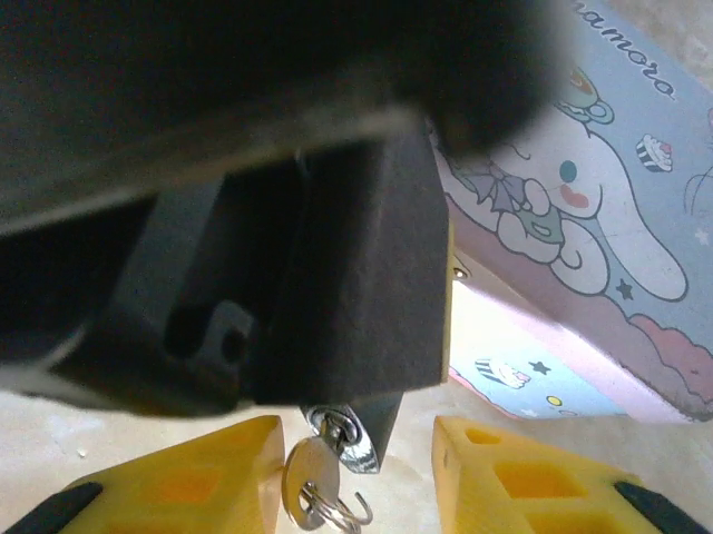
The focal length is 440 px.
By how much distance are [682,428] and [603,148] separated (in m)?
0.153

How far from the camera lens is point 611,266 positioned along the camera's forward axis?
4.67 inches

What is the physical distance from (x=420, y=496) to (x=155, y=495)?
115 millimetres

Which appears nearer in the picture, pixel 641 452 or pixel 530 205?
pixel 530 205

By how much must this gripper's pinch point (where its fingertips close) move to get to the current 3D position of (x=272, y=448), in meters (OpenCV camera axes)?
(-0.016, -0.002, -0.012)

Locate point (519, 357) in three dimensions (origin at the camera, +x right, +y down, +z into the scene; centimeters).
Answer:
(5.1, 2.7, 13.6)

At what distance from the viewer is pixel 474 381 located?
0.550 ft

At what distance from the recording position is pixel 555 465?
0.070 metres

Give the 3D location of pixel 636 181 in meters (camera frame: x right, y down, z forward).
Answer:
(0.086, -0.028, 0.133)

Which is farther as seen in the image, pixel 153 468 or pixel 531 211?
pixel 531 211

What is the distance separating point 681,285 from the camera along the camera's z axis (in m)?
0.125

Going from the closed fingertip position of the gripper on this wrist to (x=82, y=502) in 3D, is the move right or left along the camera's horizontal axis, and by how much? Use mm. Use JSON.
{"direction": "left", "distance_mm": 38}

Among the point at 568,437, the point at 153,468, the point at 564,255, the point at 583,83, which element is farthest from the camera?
the point at 568,437

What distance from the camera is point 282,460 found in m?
0.090

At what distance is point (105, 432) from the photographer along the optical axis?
13.2 centimetres

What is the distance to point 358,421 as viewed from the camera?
9.2cm

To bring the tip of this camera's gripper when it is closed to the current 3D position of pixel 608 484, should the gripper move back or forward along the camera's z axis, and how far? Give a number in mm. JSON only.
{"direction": "back", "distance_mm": 30}

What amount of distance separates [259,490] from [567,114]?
13.2 centimetres

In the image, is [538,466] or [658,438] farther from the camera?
[658,438]

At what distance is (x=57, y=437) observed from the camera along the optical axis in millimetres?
128

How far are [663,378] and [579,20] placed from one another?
122 millimetres

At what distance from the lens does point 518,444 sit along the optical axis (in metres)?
0.075

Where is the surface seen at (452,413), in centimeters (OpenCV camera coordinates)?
(3.7, 5.5, 17.0)

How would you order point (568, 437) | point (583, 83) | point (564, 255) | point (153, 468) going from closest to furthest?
1. point (153, 468)
2. point (564, 255)
3. point (583, 83)
4. point (568, 437)

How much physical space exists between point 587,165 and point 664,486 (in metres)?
0.154

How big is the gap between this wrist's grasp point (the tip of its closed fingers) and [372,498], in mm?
71

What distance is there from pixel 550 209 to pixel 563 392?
2.43 inches
